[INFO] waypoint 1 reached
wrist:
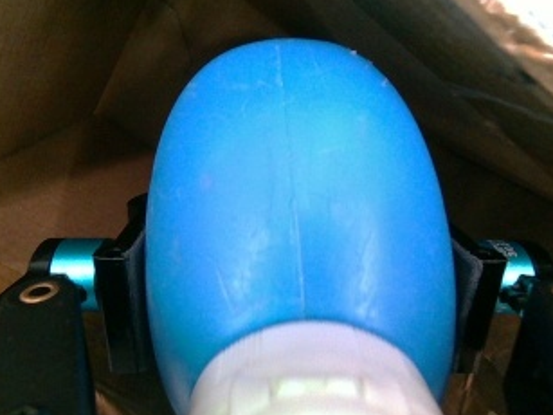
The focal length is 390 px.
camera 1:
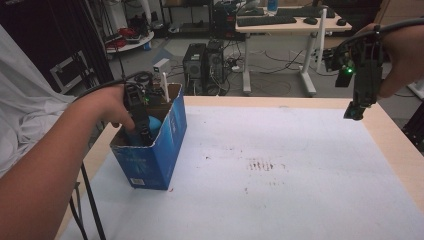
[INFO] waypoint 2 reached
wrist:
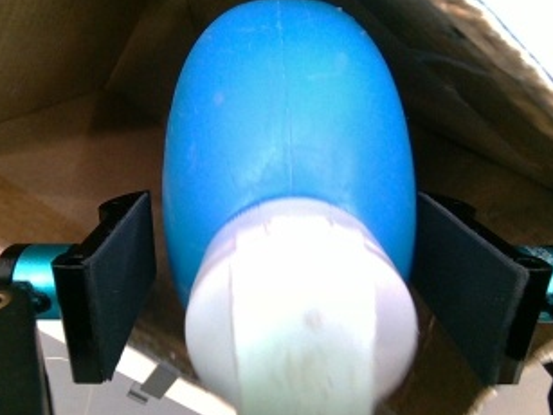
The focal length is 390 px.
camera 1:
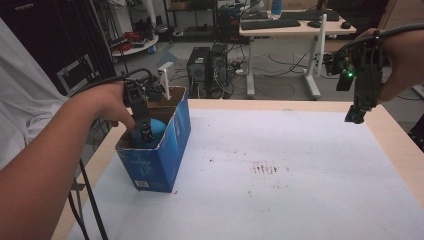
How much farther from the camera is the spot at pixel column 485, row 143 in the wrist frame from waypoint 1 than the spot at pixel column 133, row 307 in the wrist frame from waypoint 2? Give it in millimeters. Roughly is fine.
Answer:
33
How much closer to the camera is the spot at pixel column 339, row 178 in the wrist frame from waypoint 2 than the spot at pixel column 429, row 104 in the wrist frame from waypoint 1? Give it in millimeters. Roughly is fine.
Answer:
45
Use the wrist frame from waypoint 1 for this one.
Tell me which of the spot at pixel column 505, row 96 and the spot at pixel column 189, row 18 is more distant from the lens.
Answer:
spot at pixel column 189, row 18
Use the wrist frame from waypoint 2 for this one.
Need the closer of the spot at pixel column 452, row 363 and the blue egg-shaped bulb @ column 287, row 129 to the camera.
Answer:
blue egg-shaped bulb @ column 287, row 129
